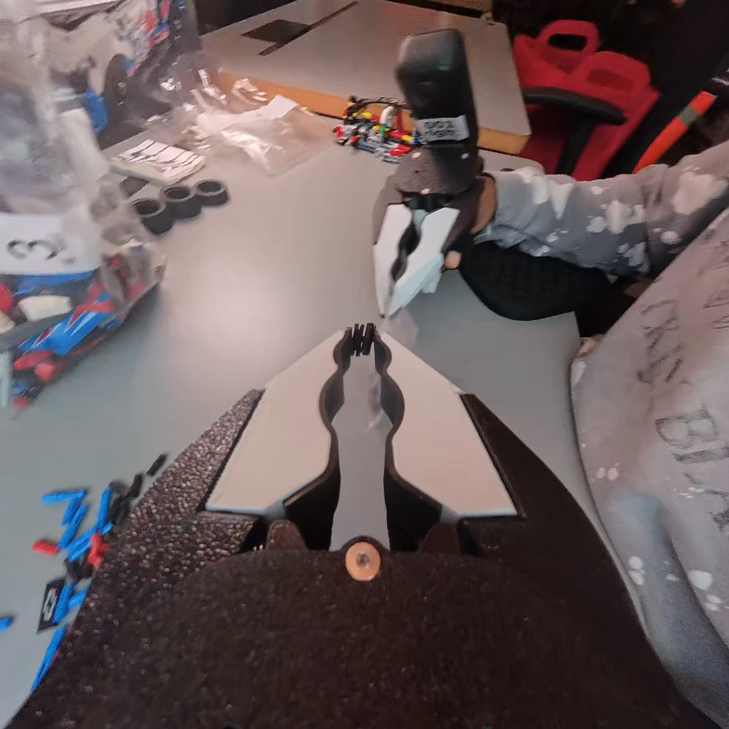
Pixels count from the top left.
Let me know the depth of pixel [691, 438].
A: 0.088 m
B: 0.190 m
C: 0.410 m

B

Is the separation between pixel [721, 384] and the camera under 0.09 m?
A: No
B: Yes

A

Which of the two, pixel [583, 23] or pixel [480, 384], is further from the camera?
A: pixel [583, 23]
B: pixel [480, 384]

A

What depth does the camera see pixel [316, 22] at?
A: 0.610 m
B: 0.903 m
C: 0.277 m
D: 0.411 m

B

